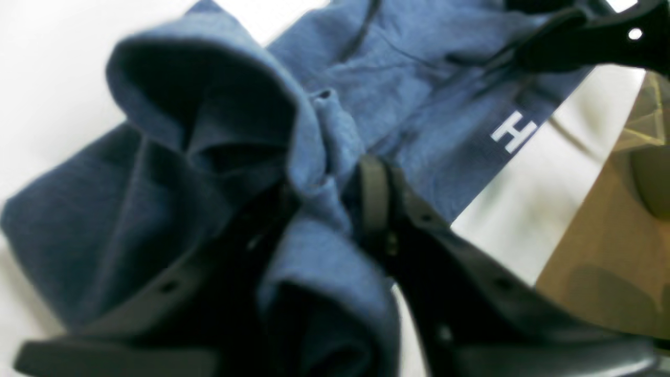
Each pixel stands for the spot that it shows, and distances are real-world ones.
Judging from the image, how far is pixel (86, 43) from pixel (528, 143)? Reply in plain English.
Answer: I get 315 millimetres.
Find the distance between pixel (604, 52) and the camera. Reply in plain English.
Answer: That's 186 millimetres.
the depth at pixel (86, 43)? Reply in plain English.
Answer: Looks like 166 millimetres.
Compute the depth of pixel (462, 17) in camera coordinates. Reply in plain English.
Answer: The depth is 215 millimetres.
